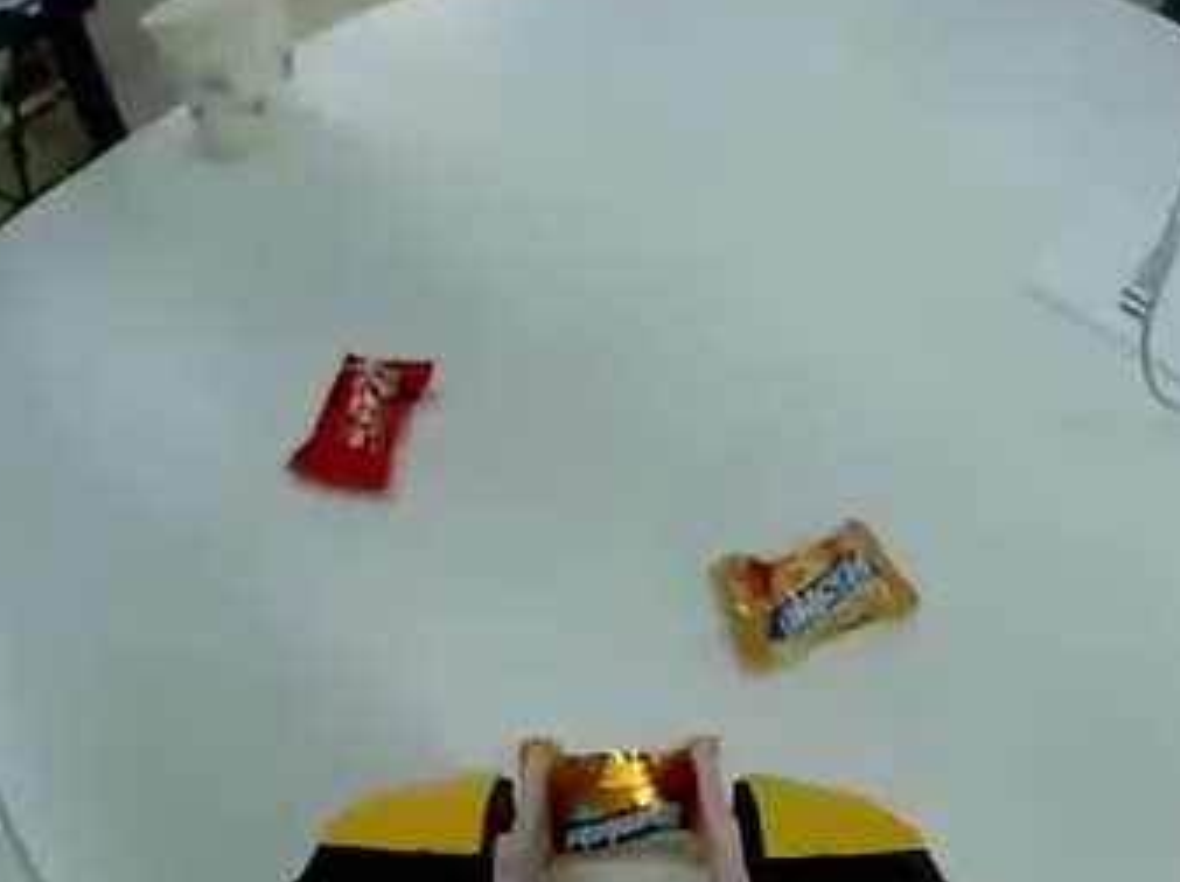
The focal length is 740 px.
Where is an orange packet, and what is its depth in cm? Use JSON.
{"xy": [817, 596], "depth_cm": 15.9}
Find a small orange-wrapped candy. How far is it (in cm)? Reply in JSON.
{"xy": [621, 806], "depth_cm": 12.3}
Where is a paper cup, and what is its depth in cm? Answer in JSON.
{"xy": [222, 54], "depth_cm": 26.9}
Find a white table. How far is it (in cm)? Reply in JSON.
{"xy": [894, 271], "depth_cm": 24.1}
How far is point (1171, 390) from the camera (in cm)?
20.6
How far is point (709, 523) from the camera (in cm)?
18.1
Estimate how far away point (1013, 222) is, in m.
0.262
